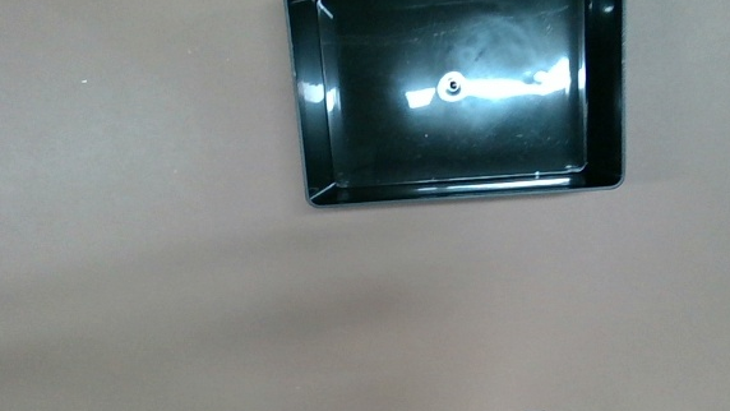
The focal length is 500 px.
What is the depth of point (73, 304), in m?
0.665
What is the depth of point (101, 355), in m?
0.680
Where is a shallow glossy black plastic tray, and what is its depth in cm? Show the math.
Location: (457, 63)
Edge pixels: (295, 78), (622, 58)
Size in pixels = sqrt((622 - 295)^2 + (78 - 58)^2) = 328 px
True size ≈ 33.9 cm
Depth = focal length * true size / size in pixels = 500 * 33.9 / 328 = 51.7 cm
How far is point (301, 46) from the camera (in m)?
0.533
